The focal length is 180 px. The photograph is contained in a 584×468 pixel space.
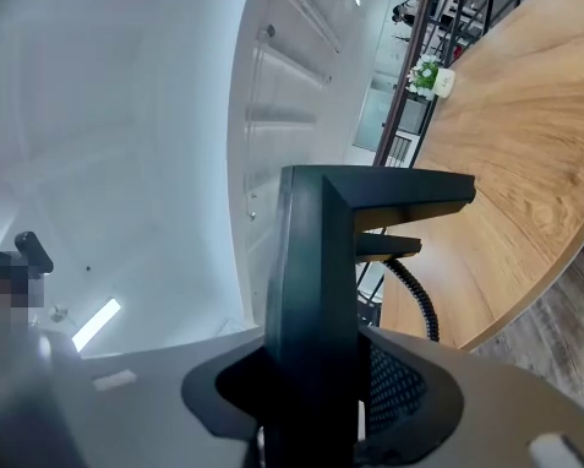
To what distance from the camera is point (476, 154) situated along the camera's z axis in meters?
0.27

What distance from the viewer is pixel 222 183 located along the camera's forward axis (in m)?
1.76

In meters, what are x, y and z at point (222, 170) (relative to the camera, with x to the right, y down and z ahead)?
(-0.667, -0.591, 1.687)

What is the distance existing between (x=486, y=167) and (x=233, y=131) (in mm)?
1725

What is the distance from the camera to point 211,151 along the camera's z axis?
164.4cm

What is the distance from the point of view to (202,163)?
5.860ft

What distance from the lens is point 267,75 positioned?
2981mm

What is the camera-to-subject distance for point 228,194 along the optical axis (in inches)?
70.35

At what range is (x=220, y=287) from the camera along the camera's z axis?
2971 mm

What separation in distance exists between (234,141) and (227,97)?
0.38 metres

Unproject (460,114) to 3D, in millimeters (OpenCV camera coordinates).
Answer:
(510, -387, 373)

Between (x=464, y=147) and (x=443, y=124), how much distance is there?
0.33m

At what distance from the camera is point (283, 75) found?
331.0cm

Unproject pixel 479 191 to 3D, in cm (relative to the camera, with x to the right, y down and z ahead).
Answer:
(35.5, -8.6, 24.3)

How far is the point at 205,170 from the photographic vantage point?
1814mm
